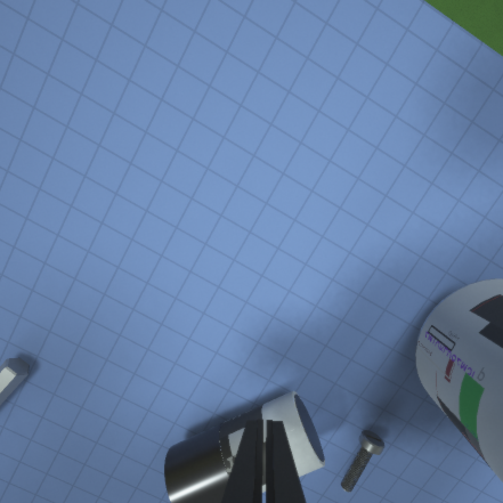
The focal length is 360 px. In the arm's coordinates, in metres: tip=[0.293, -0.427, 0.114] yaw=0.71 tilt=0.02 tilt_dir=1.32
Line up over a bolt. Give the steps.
Bolt: at (362, 457)
Going straight down, the gripper lands at: (264, 381)
Offset right in the picture ≈ 0.038 m
Offset up in the picture ≈ -0.028 m
Picture right, in the arm's axes = (cos(yaw), sin(yaw)) = (cos(0.71), sin(0.71)) = (0.758, 0.652)
Picture up, in the arm's axes = (-sin(yaw), cos(yaw)) = (-0.652, 0.758)
Move = offset right × picture right + offset up × picture up = 0.038 × (0.758, 0.652) + (-0.028) × (-0.652, 0.758) = (0.047, 0.004) m
New position = tip + move = (0.293, -0.427) + (0.047, 0.004) = (0.340, -0.423) m
Length of the move = √(0.047² + 0.004²) = 0.047 m
Lined up already (within 0.02 m)? 0.047 ≥ 0.02, so no
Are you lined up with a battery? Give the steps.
Battery: at (216, 451)
Going straight down, the gripper lands at: (264, 381)
Offset right in the picture ≈ -0.016 m
Offset up in the picture ≈ -0.014 m
Picture right, in the arm's axes = (cos(yaw), sin(yaw)) = (cos(0.71), sin(0.71)) = (0.758, 0.652)
Picture up, in the arm's axes = (-sin(yaw), cos(yaw)) = (-0.652, 0.758)
Move = offset right × picture right + offset up × picture up = -0.016 × (0.758, 0.652) + (-0.014) × (-0.652, 0.758) = (-0.003, -0.021) m
New position = tip + move = (0.293, -0.427) + (-0.003, -0.021) = (0.290, -0.448) m
Length of the move = √((-0.003)² + (-0.021)²) = 0.021 m
Lined up (within 0.02 m)? 0.021 ≥ 0.02, so no
